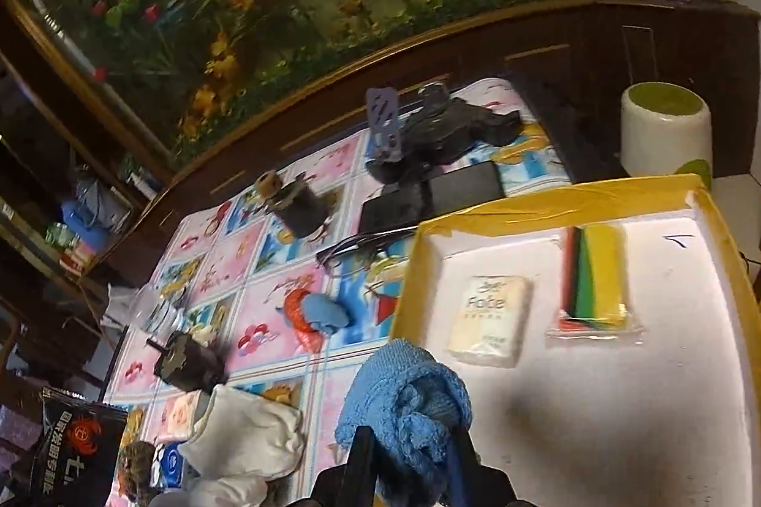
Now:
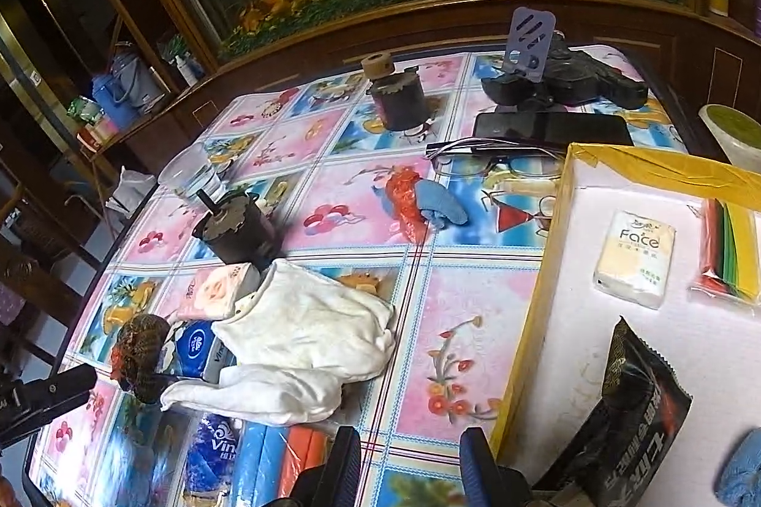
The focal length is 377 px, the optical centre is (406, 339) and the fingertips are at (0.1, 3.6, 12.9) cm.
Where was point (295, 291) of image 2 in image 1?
[229, 411]
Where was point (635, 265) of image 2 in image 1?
[478, 333]
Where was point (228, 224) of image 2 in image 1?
[176, 363]
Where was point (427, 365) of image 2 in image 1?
[328, 457]
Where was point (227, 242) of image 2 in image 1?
[178, 377]
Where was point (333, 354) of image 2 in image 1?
[255, 461]
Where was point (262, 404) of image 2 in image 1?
[208, 506]
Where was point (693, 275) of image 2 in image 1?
[551, 318]
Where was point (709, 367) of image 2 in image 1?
[576, 412]
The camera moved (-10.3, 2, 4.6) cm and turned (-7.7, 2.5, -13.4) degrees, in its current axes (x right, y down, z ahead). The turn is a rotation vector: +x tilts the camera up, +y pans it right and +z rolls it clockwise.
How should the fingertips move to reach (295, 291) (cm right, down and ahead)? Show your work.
Same point in image 1: (229, 411)
Lens distortion: too large to triangulate
Estimated depth ≈ 27.2 cm
Right of the camera ≈ -8.4 cm
Down from the camera ≈ -3.6 cm
Offset = (right, down, depth) - fingertips = (-8.4, -3.6, 27.2) - (0.1, 3.6, 12.9) = (-8.5, -7.2, 14.3) cm
Between the fingers? no
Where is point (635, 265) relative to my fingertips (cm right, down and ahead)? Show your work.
Same point in image 1: (478, 333)
Lens distortion: too large to triangulate
Estimated depth ≈ 20.3 cm
Right of the camera ≈ 14.4 cm
Down from the camera ≈ -4.7 cm
Offset = (right, down, depth) - fingertips = (14.4, -4.7, 20.3) - (0.1, 3.6, 12.9) = (14.3, -8.3, 7.4) cm
Between the fingers? no
